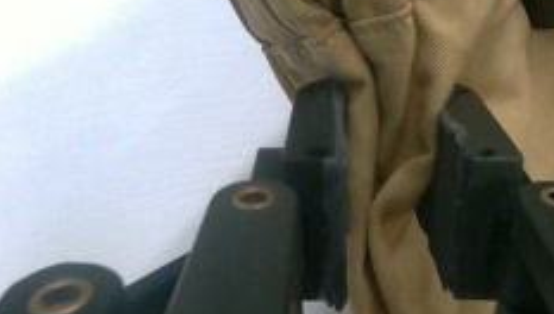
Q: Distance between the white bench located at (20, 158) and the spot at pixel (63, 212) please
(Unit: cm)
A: That's roughly 2.7 cm.
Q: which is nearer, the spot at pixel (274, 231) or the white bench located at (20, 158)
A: I'd say the spot at pixel (274, 231).
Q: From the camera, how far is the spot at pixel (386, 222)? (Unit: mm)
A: Roughly 101 mm from the viewpoint.
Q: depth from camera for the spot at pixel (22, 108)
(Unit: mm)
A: About 200 mm from the camera.
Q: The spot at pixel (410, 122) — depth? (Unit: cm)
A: Around 10.0 cm.
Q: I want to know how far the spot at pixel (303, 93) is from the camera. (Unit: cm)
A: 10.0 cm, roughly.
